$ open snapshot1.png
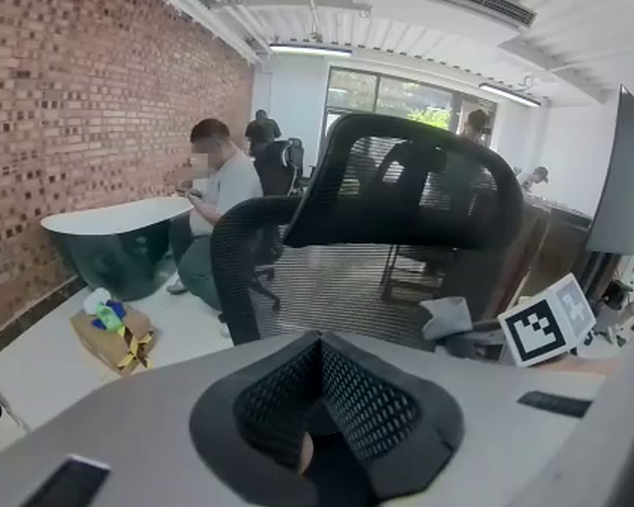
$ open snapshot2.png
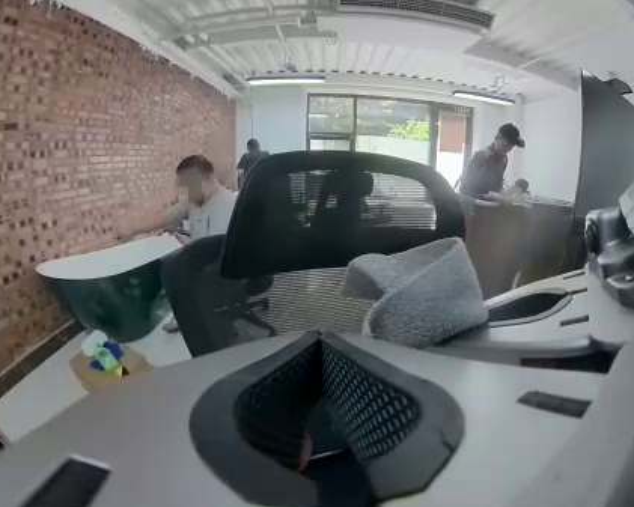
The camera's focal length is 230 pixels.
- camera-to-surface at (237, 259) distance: 0.9 feet
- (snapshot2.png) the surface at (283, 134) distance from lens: 12.6 feet
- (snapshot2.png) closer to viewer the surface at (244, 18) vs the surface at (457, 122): The surface at (244, 18)
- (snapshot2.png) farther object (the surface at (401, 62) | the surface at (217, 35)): The surface at (401, 62)
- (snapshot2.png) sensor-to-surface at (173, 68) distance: 6.1 feet
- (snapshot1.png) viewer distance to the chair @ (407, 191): 0.8 feet
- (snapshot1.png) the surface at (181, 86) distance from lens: 6.0 feet
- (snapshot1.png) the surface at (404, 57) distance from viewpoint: 9.0 feet
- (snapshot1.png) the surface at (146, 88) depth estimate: 4.6 feet
